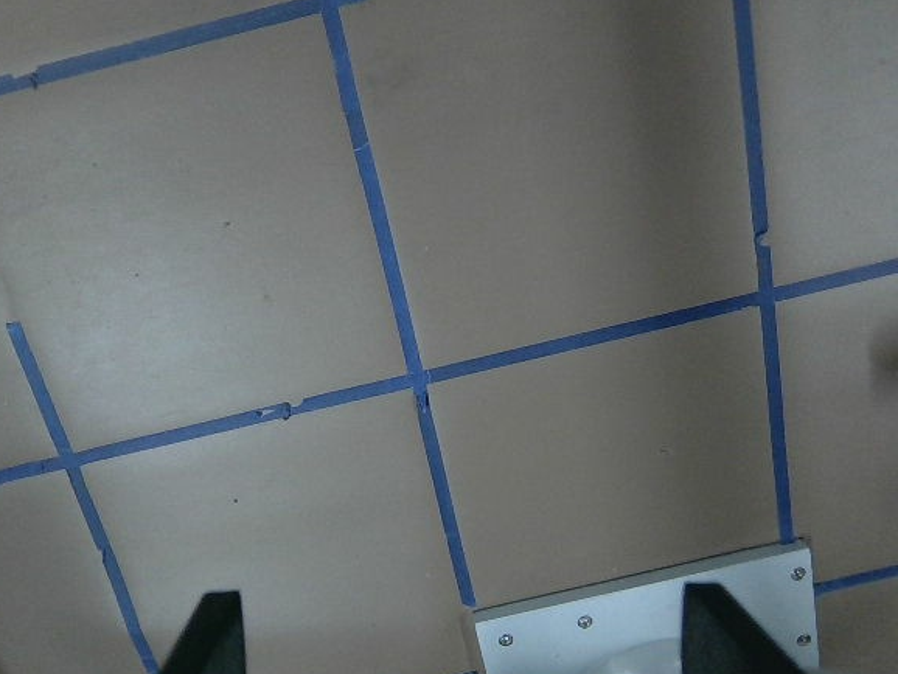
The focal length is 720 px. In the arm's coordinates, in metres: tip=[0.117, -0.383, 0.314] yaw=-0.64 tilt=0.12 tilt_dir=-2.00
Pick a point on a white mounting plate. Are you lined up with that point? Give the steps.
White mounting plate: pixel (634, 611)
Going straight down, the gripper lands at: (409, 318)
Offset right in the picture ≈ 0.163 m
Offset up in the picture ≈ -0.226 m
Picture right, in the arm's axes = (cos(yaw), sin(yaw)) = (cos(-0.64), sin(-0.64)) = (0.802, -0.597)
Picture up, in the arm's axes = (-sin(yaw), cos(yaw)) = (0.597, 0.802)
Move = offset right × picture right + offset up × picture up = 0.163 × (0.802, -0.597) + (-0.226) × (0.597, 0.802) = (-0.004, -0.279) m
Goal = tip + move = (0.117, -0.383) + (-0.004, -0.279) = (0.113, -0.662) m
Length of the move = √((-0.004)² + (-0.279)²) = 0.279 m
Lined up (within 0.02 m)? 0.279 ≥ 0.02, so no
